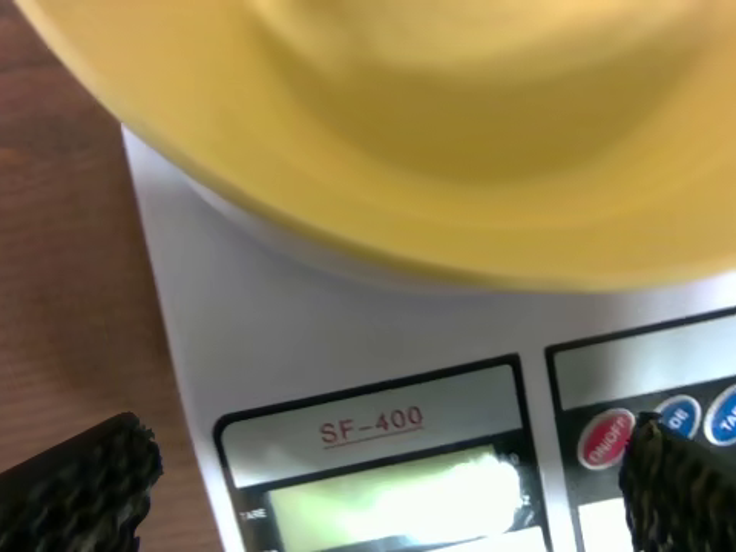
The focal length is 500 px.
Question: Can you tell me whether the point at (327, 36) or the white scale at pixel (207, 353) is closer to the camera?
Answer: Going with the point at (327, 36).

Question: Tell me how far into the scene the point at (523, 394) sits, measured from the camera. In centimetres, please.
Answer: About 10.6cm.

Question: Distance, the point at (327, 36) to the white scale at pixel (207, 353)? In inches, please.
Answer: 2.6in or so.

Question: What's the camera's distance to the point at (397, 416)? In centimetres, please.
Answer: Looks like 10.7cm.

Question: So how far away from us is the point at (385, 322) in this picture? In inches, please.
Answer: Looks like 4.1in.

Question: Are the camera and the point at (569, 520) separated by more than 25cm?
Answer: no

